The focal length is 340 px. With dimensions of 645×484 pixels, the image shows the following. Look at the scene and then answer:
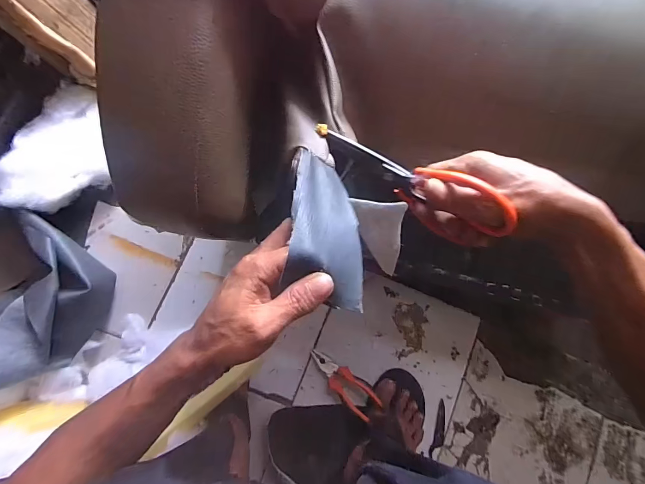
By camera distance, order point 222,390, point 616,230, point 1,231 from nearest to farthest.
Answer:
1. point 616,230
2. point 222,390
3. point 1,231

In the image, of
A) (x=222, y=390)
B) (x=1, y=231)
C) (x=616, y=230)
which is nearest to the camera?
(x=616, y=230)

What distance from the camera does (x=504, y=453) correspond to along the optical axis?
66.3cm

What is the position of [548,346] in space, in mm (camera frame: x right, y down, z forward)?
(449, 208, 679)

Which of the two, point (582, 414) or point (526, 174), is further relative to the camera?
point (582, 414)

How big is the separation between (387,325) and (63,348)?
572 millimetres

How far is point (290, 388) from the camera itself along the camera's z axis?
640 mm

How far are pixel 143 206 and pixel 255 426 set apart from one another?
49.5cm

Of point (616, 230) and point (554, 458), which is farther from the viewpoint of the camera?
point (554, 458)

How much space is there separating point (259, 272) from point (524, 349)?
2.145 ft

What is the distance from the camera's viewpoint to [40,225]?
56.6 centimetres

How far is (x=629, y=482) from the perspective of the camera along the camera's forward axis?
0.67 meters

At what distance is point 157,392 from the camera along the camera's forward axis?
263 mm

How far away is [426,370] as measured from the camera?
669 millimetres

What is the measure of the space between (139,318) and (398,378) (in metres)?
0.48

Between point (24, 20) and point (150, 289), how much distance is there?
45.7 cm

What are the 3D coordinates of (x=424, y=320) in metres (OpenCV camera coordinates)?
(0.203, 0.157, 0.681)

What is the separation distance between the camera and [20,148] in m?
0.56

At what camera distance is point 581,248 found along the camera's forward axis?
11.31 inches

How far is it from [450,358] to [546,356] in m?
0.19

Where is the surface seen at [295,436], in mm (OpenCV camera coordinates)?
(-49, 352, 620)

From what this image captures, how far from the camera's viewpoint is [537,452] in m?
0.67

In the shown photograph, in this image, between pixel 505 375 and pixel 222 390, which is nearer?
pixel 222 390
